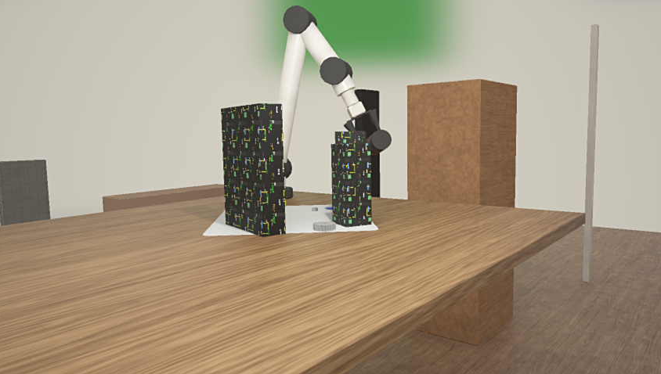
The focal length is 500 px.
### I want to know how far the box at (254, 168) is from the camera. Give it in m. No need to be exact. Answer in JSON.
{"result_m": 1.1}

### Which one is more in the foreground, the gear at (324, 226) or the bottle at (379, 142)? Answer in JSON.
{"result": "gear"}

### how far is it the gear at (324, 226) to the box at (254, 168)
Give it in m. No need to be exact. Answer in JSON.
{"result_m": 0.2}

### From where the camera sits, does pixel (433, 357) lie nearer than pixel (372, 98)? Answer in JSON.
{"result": true}

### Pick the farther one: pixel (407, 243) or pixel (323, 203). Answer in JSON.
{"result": "pixel (323, 203)"}

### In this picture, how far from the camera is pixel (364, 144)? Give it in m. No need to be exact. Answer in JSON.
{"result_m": 1.1}

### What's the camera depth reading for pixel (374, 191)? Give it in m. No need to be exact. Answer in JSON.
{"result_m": 2.8}

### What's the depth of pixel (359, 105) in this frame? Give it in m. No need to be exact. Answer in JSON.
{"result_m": 1.6}

